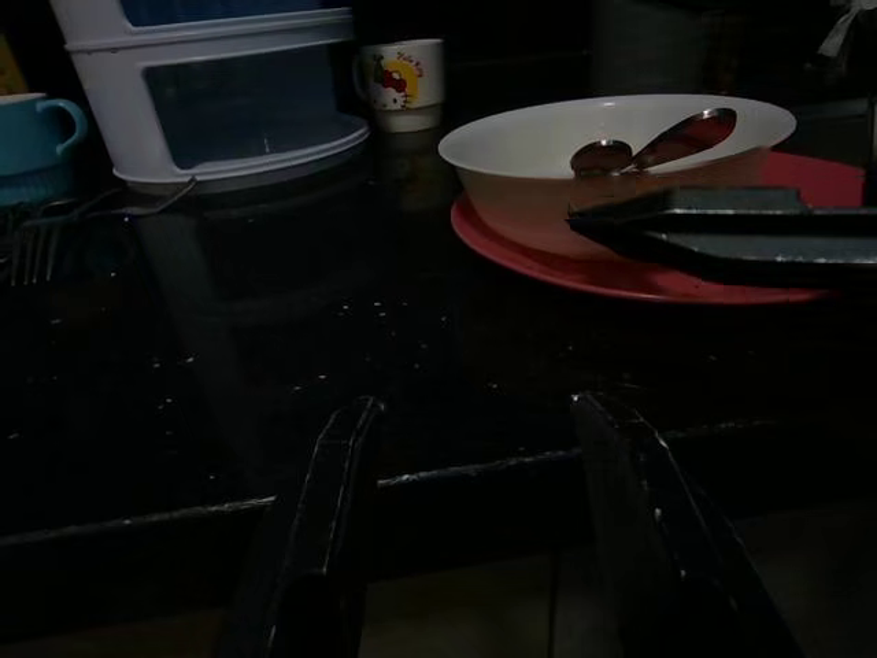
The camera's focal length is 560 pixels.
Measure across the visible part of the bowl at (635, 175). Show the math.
Physical span ≈ 12.1 cm
Endpoints: (464, 187), (763, 167)
Apparent span = √((763 − 464)² + (187 − 167)²) = 300 px
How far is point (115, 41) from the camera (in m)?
0.390
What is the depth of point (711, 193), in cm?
15.2
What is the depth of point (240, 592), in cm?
6.4
